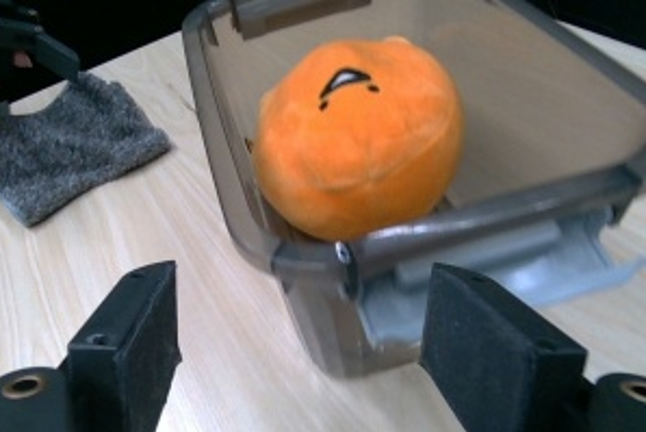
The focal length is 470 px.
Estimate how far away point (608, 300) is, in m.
0.26
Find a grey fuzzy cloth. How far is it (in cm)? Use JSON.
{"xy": [59, 150], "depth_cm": 40.0}
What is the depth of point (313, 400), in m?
0.26
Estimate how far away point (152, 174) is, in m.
0.41
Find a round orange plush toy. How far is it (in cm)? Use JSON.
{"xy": [358, 135], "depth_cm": 22.9}
